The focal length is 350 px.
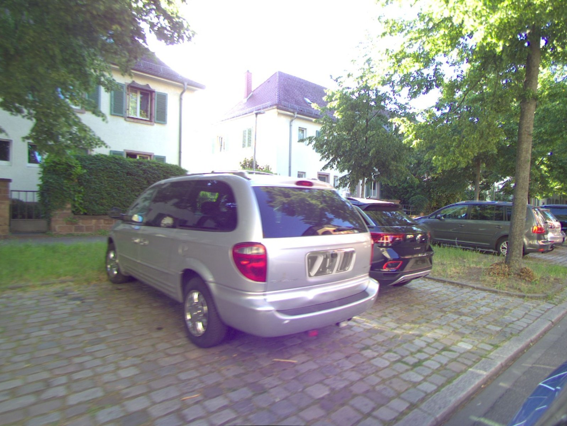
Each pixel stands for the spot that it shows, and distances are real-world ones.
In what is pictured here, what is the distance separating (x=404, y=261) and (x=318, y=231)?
116 inches

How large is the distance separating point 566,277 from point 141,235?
8.37m

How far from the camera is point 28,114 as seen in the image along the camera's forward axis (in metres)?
6.21

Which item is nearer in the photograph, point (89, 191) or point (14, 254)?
point (14, 254)

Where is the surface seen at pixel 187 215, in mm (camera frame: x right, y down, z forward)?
(-1044, 27, 3774)

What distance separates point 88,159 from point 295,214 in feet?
32.4

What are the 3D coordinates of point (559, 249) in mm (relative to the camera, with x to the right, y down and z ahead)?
(10041, 1269, 13304)

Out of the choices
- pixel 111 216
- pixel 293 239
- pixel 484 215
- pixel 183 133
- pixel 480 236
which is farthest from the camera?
pixel 183 133

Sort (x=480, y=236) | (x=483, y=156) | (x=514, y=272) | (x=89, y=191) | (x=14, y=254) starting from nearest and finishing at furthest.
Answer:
(x=14, y=254) < (x=514, y=272) < (x=89, y=191) < (x=480, y=236) < (x=483, y=156)

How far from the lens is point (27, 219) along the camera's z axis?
961 cm

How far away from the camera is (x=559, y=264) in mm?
9033

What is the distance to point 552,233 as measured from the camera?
1238 cm

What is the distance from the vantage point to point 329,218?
11.3 ft

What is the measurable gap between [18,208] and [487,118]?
1327 cm

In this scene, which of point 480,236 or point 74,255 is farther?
point 480,236

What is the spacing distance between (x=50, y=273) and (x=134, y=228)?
2099 millimetres

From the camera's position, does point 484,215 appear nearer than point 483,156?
Yes

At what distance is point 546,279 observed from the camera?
7079 mm

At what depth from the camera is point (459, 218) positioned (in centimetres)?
1171

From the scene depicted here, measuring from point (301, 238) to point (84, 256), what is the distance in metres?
5.33

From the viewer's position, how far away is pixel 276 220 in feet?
10.0

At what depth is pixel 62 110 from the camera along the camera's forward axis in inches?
233

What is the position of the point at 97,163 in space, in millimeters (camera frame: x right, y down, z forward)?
(-5780, -1473, 10655)
